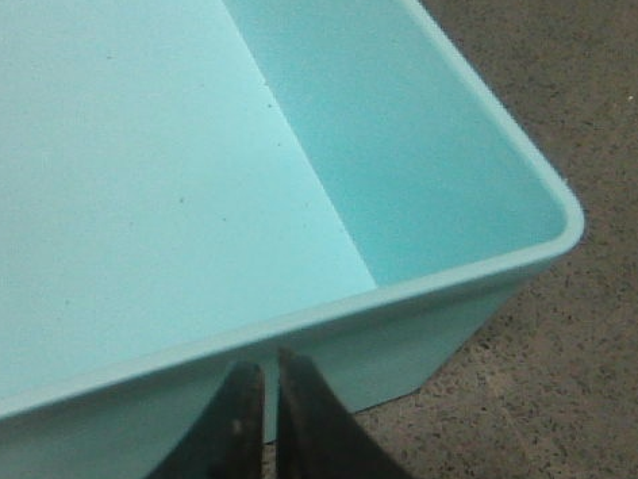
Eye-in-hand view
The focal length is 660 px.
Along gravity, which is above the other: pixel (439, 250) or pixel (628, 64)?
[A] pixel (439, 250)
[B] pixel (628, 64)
A
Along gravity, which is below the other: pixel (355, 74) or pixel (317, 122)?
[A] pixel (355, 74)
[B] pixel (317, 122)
B
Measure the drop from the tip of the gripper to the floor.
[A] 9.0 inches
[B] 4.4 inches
B
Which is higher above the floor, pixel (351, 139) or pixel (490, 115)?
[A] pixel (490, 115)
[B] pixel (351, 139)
A
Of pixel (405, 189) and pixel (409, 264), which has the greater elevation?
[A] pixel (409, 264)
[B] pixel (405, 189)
B
